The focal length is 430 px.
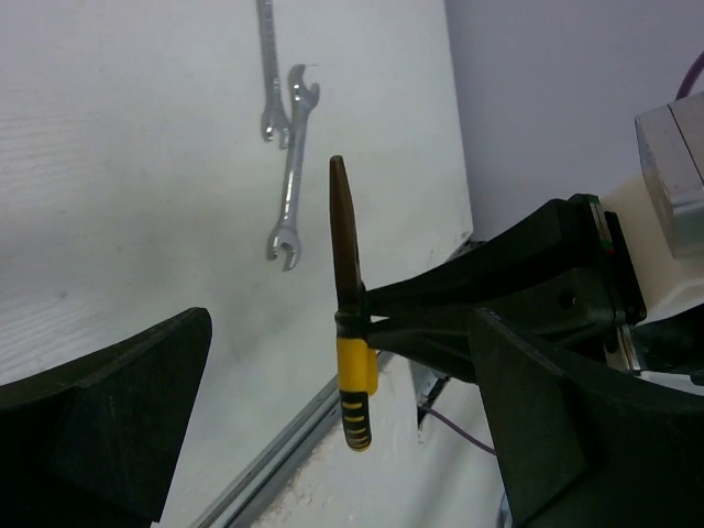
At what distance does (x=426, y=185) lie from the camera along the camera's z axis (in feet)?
1.932

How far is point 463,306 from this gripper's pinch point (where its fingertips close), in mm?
73

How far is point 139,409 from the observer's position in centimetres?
10.2

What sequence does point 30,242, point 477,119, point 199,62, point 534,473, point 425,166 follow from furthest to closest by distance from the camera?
point 477,119
point 425,166
point 199,62
point 30,242
point 534,473

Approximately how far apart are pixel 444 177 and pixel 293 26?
0.361m

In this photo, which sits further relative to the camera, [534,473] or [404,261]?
[404,261]

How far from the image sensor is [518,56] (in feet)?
2.217

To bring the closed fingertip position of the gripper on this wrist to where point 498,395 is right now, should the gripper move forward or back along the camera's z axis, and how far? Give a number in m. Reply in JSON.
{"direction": "back", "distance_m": 0.029}

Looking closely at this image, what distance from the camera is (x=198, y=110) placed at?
10.70 inches

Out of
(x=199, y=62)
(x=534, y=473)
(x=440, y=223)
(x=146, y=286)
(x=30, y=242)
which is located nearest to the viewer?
(x=534, y=473)

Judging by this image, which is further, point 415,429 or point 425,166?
point 425,166

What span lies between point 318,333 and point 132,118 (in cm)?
21.8

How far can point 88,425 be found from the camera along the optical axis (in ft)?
0.272

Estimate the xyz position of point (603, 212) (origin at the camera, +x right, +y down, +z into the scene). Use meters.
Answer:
(0.106, -0.024, 0.181)

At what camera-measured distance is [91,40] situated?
21.6cm

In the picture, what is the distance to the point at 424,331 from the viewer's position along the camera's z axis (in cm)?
20.3

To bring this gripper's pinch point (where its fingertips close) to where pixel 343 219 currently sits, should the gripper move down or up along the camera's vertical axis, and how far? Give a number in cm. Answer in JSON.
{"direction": "up", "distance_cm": 3.6}

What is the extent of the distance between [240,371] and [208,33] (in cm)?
22.7

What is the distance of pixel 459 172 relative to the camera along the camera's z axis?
713 millimetres

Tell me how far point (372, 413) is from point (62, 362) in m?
0.303

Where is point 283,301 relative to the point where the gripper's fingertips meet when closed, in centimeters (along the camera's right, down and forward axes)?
(-5.0, 0.9, 18.8)

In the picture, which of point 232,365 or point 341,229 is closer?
point 341,229

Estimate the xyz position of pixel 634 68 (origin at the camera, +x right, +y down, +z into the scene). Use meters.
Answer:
(0.404, -0.292, 0.614)

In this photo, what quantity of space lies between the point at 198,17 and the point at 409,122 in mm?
321

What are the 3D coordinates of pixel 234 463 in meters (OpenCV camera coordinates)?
(-0.082, 0.133, 0.293)

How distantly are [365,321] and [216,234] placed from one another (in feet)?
0.444

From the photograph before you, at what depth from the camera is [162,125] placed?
25.0cm
